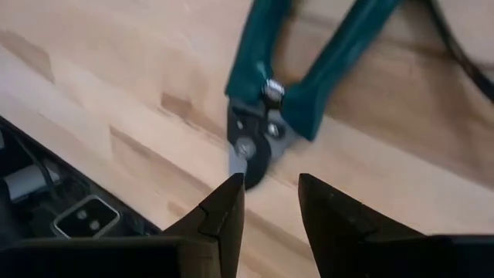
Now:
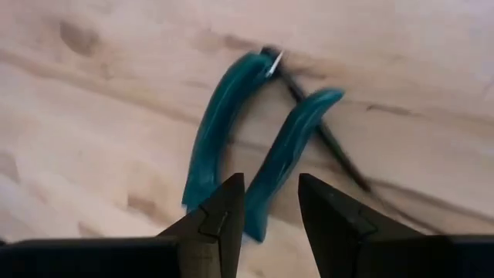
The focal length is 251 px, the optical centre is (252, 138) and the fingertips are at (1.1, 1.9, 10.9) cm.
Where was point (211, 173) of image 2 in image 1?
[260, 61]
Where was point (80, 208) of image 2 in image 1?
[113, 110]
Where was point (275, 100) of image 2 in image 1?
out of view
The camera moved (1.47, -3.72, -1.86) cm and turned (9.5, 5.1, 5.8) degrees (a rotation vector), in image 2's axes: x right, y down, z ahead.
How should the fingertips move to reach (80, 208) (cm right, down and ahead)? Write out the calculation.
In image 1: (113, 110)
Lens distortion: small
With the camera's turn undone = (113, 110) rotated by (-9.5, -5.1, -5.8) degrees = (82, 167)
Shift in y = 167 - 208 = -41 px
Pixels from centre = 167 - 138 = 29 px
Depth = (focal length * move down - pixels from centre * move ahead) / shift = (251 * (-3.72) - 29 * (-1.86)) / (-41) = (-933.72 - (-53.94)) / (-41) = -879.78 / (-41) = 21.5 cm
Right of the camera: about -14.9 cm
Down from the camera: about 6.0 cm
Offset = (right, down, depth) - fingertips = (-14.9, 6.0, 21.5) - (1.1, 1.9, 10.9) = (-16.0, 4.1, 10.6) cm
Would the fingertips close on that exact spot? no
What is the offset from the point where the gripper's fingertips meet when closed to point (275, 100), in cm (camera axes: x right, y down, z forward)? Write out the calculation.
In image 1: out of view, so can't triangulate
Estimated depth: about 11.9 cm
Right of the camera = (x - centre x) * depth / focal length = (275 - 252) * 11.9 / 251 = 1.1 cm
Down from the camera = (y - centre y) * depth / focal length = (100 - 138) * 11.9 / 251 = -1.8 cm
Offset = (right, down, depth) - fingertips = (1.1, -1.8, 11.9) - (1.1, 1.9, 10.9) = (0.0, -3.7, 1.0) cm
Would the fingertips close on that exact spot? no
